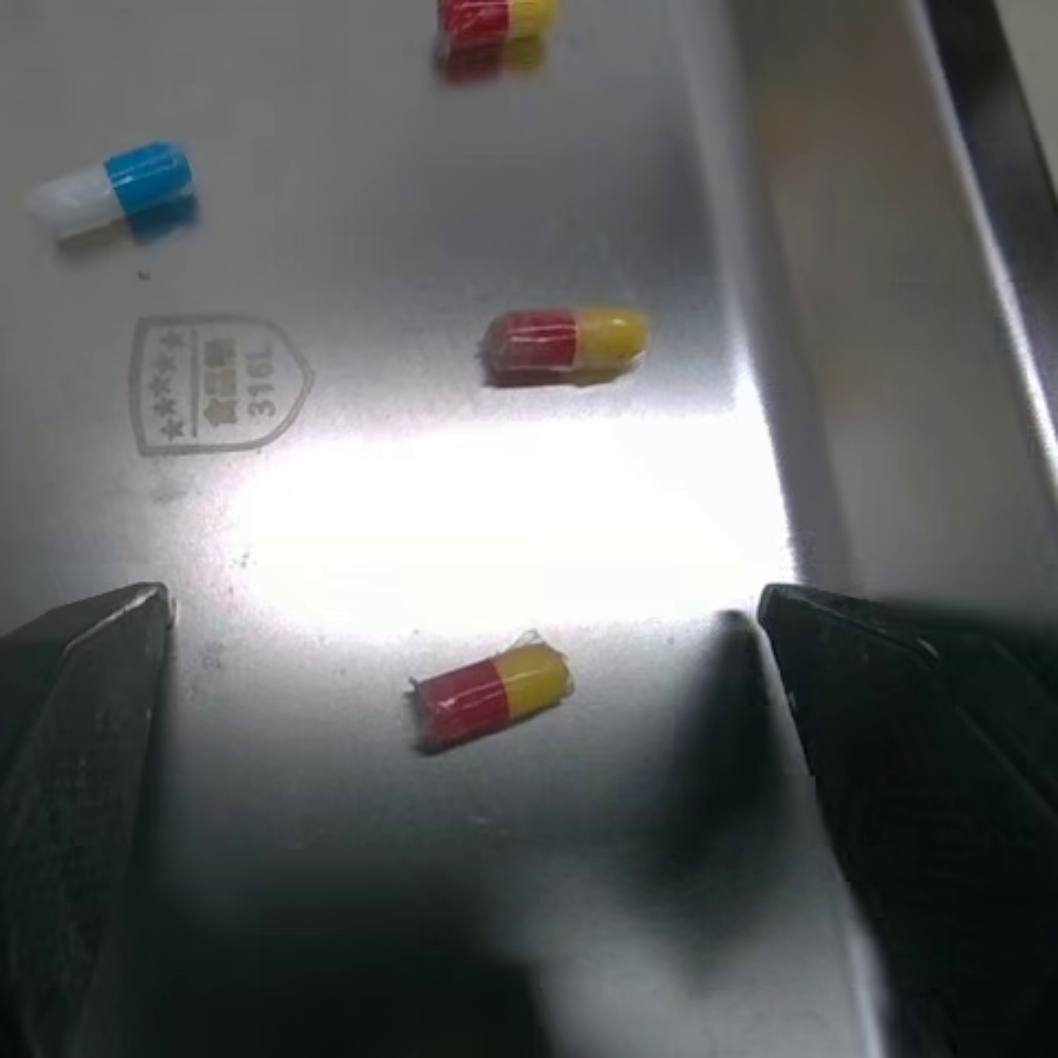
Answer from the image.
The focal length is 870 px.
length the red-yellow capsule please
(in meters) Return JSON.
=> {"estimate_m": 0.019}
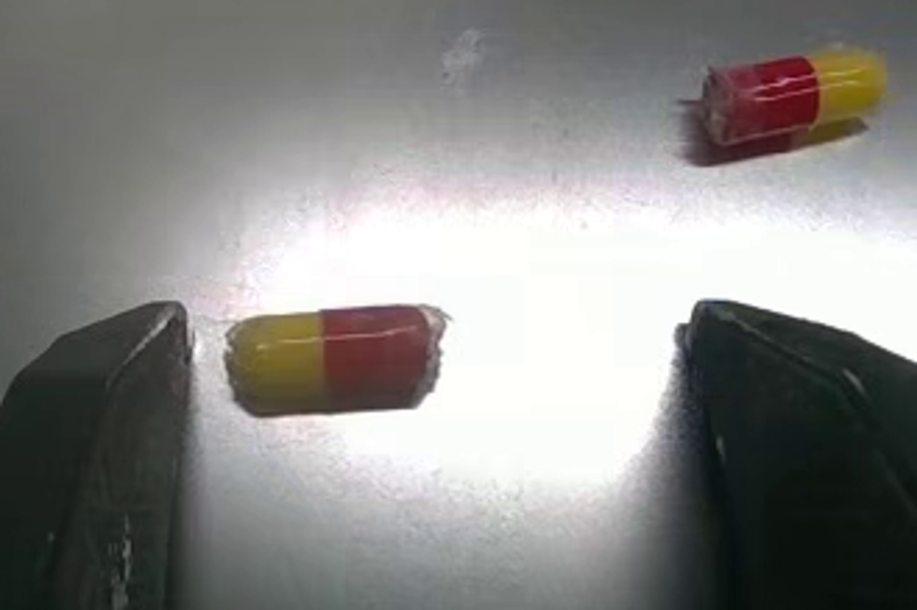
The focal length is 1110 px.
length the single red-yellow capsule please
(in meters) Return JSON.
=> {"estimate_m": 0.020}
